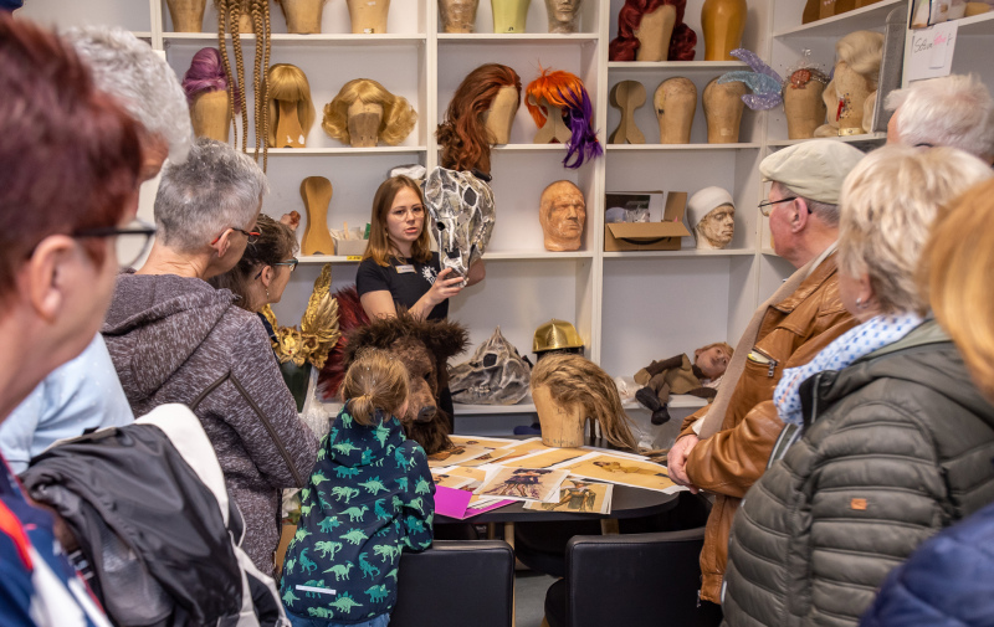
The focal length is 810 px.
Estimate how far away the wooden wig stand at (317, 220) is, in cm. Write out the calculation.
Opposite edges: (316, 176), (317, 253)
True size ≈ 37.2 cm
Size in the image = √((317 - 316)² + (253 - 176)²) = 77 px
Depth = focal length · true size / size in the image = 810 · 37.2 / 77 = 391.3 cm
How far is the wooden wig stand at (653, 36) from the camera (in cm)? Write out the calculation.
Opposite edges: (661, 5), (649, 61)
True size ≈ 27.2 cm
Size in the image = √((661 - 649)² + (61 - 5)²) = 57 px
Depth = focal length · true size / size in the image = 810 · 27.2 / 57 = 386.5 cm
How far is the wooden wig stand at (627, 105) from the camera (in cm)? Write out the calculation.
Opposite edges: (627, 80), (626, 143)
True size ≈ 31.1 cm
Size in the image = √((627 - 626)² + (143 - 80)²) = 63 px
Depth = focal length · true size / size in the image = 810 · 31.1 / 63 = 399.9 cm
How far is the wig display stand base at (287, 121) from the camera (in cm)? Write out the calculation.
Opposite edges: (289, 101), (290, 147)
True size ≈ 21.4 cm
Size in the image = √((290 - 289)² + (147 - 101)²) = 46 px
Depth = focal length · true size / size in the image = 810 · 21.4 / 46 = 376.8 cm
